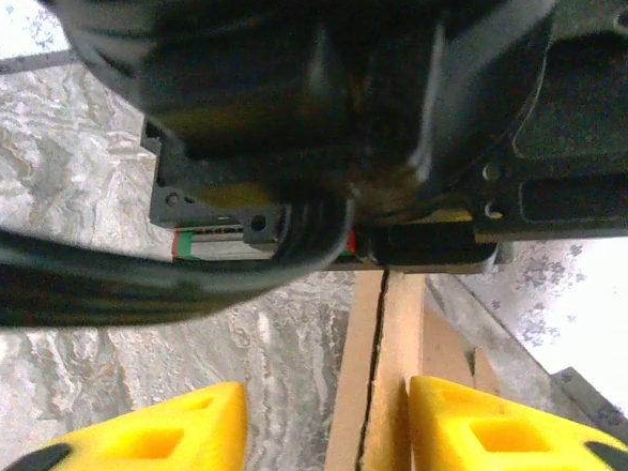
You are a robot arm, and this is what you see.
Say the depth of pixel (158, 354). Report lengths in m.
0.383 meters
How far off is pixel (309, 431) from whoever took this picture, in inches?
15.1 inches
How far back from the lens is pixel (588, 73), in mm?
66 millimeters
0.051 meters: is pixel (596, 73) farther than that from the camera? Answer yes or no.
yes
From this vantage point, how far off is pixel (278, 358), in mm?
415 millimeters
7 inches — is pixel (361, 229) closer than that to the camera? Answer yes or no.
yes
